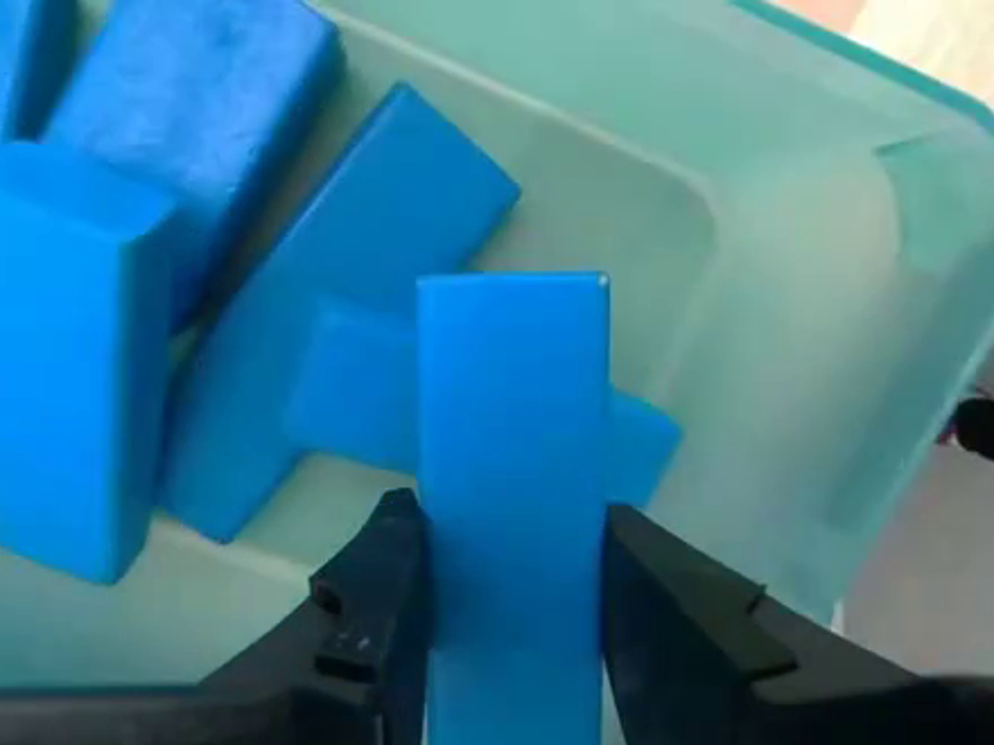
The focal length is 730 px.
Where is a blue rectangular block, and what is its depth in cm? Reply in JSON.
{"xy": [511, 326], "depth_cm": 8.8}
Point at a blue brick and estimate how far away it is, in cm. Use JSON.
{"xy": [204, 80], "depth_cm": 11.4}
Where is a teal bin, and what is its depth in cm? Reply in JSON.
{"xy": [667, 109], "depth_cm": 13.3}
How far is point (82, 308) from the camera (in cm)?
10.9
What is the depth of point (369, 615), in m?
0.07
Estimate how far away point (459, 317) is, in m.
0.09
